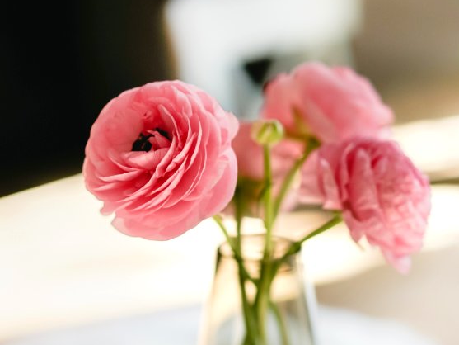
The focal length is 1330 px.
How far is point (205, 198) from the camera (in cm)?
57.0
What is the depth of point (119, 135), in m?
0.571
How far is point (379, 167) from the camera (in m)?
0.606
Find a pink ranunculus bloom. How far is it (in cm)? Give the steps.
Position in the image: (161, 159)
Edges: (119, 229), (203, 92)
Size in the image = √((203 − 119)² + (229 − 92)²) = 161 px
Physical size ≈ 6.8 cm
Distance from the camera = focal length × physical size ÷ size in the image = 1330 × 6.8 ÷ 161 = 56.2 cm
